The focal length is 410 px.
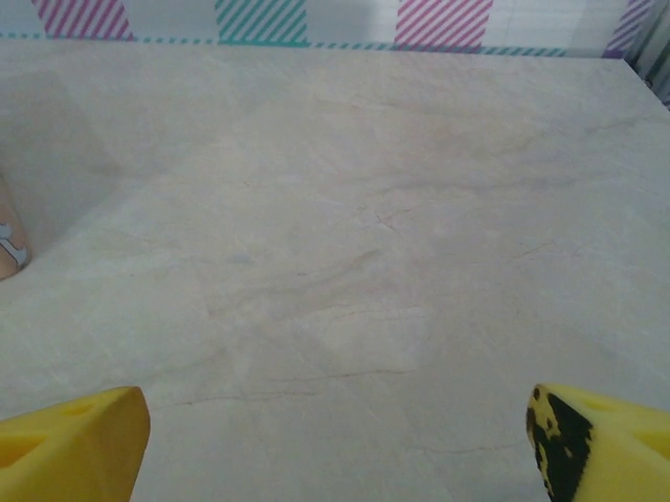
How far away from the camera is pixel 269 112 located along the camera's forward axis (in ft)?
1.024

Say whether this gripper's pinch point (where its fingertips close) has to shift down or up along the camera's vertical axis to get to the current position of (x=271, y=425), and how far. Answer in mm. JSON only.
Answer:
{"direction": "down", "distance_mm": 35}

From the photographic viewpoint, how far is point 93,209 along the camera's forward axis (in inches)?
9.55

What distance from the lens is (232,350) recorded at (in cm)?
18.8

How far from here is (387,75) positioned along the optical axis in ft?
1.160

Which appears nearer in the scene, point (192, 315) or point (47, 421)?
point (47, 421)

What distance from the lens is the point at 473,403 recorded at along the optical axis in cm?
17.5

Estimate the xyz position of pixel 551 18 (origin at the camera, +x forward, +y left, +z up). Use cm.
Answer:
(39.5, -21.4, 22.7)

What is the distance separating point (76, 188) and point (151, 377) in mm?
144

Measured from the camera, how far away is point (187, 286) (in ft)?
0.687

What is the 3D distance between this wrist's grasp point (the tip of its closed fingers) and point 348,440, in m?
0.082

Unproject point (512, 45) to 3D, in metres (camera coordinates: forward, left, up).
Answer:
(0.415, -0.186, 0.211)

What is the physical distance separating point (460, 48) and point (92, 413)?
1.488ft

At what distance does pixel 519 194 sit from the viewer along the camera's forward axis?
26.1 cm

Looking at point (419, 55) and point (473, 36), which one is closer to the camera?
point (419, 55)

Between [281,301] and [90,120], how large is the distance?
0.217 meters

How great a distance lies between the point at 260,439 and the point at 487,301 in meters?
0.127

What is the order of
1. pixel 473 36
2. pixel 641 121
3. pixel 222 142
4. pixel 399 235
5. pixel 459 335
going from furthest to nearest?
pixel 473 36 > pixel 641 121 > pixel 222 142 > pixel 399 235 > pixel 459 335

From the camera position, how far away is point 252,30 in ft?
1.335

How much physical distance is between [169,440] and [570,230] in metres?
0.237

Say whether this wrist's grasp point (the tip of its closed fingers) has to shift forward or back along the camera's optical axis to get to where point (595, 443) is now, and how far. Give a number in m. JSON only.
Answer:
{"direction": "back", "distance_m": 0.022}

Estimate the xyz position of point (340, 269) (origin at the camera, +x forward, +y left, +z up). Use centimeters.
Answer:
(21.9, -0.6, -0.9)

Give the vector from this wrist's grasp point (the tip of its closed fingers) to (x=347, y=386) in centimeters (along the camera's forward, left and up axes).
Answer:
(8.5, -0.6, -2.3)

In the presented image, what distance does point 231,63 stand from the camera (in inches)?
14.22

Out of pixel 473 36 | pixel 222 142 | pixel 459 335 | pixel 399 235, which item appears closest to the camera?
pixel 459 335

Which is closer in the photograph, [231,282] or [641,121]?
[231,282]

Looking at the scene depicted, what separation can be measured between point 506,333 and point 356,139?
167 mm
